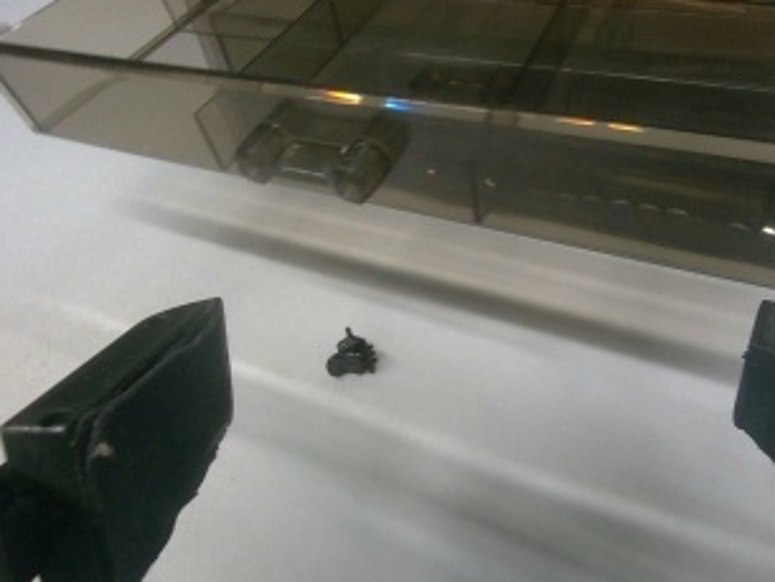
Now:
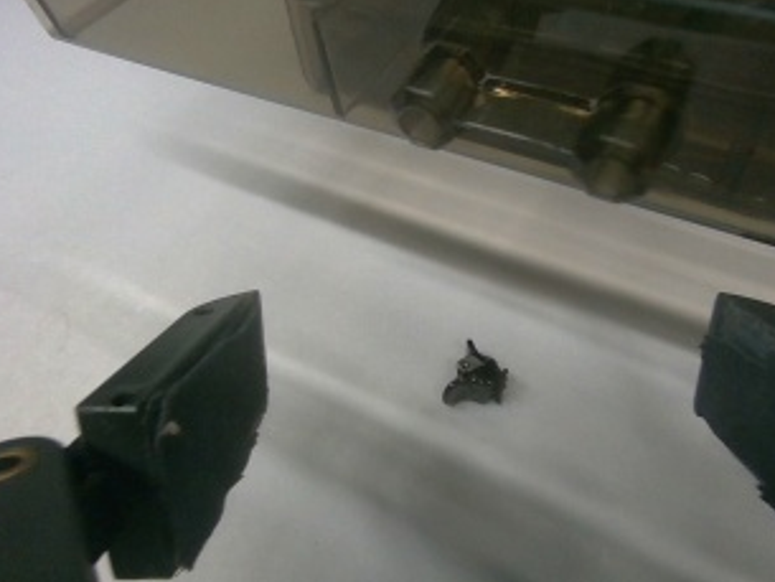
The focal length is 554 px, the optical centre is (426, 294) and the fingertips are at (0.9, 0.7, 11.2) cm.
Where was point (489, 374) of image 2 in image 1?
[358, 349]
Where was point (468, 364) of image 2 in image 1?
[345, 344]
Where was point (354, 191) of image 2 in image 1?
[276, 231]
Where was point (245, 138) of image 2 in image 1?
[190, 197]
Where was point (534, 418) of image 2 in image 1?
[404, 383]
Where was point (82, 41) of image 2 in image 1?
[56, 134]
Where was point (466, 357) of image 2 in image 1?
[344, 339]
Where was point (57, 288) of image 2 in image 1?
[41, 320]
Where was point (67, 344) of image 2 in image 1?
[48, 360]
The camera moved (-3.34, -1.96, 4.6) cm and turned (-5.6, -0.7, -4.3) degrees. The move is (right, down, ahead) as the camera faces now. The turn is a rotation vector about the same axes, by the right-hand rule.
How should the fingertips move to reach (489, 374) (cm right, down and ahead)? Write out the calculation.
Match in image 1: (358, 349)
Lens distortion: small
Without the rotation = (358, 349) rotated by (5.6, 0.7, 4.3) degrees = (363, 290)
Shift in x = 363 − 489 = -126 px
Pixels from centre = 363 − 426 = -63 px
Depth = (focal length × move right − pixels from centre × move ahead) ÷ shift = (554 × (-3.34) − (-63) × 4.6) ÷ (-126) = (-1850.36 − (-289.8)) ÷ (-126) = -1560.56 ÷ (-126) = 12.4 cm
Right of the camera = (x − centre x) × depth ÷ focal length = (489 − 426) × 12.4 ÷ 554 = 1.4 cm
Down from the camera = (y − centre y) × depth ÷ focal length = (374 − 294) × 12.4 ÷ 554 = 1.8 cm
From the fingertips = (right, down, depth) − fingertips = (1.4, 1.8, 12.4) − (0.9, 0.7, 11.2) = (0.5, 1.1, 1.2) cm
Between the fingers? maybe
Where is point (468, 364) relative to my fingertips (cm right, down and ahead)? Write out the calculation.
Match in image 1: (345, 344)
Lens distortion: small
Without the rotation = (345, 344) rotated by (5.6, 0.7, 4.3) degrees = (351, 284)
Shift in x = 351 − 468 = -117 px
Pixels from centre = 351 − 426 = -75 px
Depth = (focal length × move right − pixels from centre × move ahead) ÷ shift = (554 × (-3.34) − (-75) × 4.6) ÷ (-117) = (-1850.36 − (-345)) ÷ (-117) = -1505.36 ÷ (-117) = 12.9 cm
Right of the camera = (x − centre x) × depth ÷ focal length = (468 − 426) × 12.9 ÷ 554 = 1.0 cm
Down from the camera = (y − centre y) × depth ÷ focal length = (364 − 294) × 12.9 ÷ 554 = 1.6 cm
From the fingertips = (right, down, depth) − fingertips = (1.0, 1.6, 12.9) − (0.9, 0.7, 11.2) = (0.1, 0.9, 1.7) cm
Between the fingers? maybe
